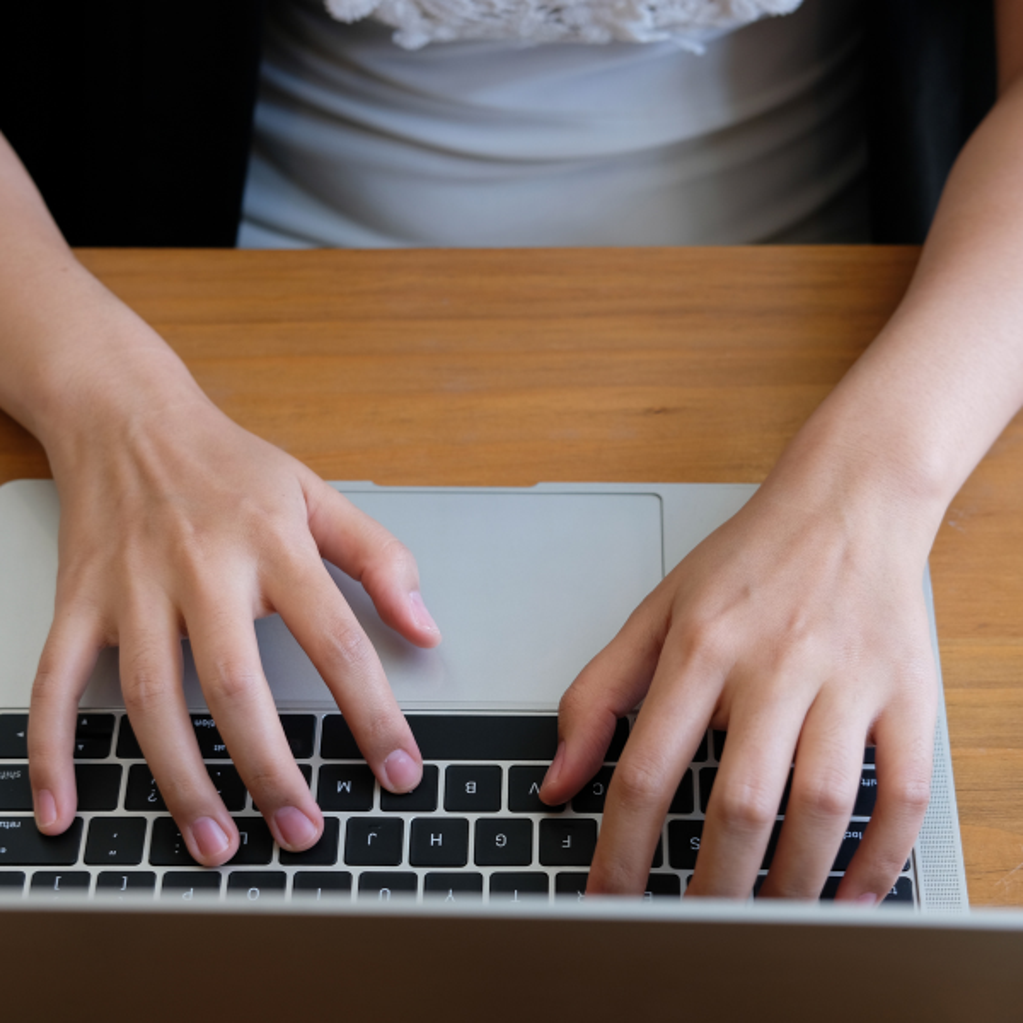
Query: How far into the scene is the laptop key at (486, 737), counting from the camera (millimetres)?
Result: approximately 417 millimetres
Query: Pixel (505, 287): less than 360 millimetres from camera? Answer yes or no.
Result: no
Query: For this image, determine the depth of pixel (63, 408). Use millimetres.
Result: approximately 469 millimetres
Query: Along the viewing direction, how far away is pixel (589, 778) (millimetres)?
Result: approximately 404 millimetres
Query: So how far away from us is pixel (123, 619) in this picture (millimetres)?
Result: approximately 423 millimetres
Query: Estimate the true distance between the laptop key at (486, 737) and pixel (505, 287). Use millimetres.
Result: approximately 189 millimetres
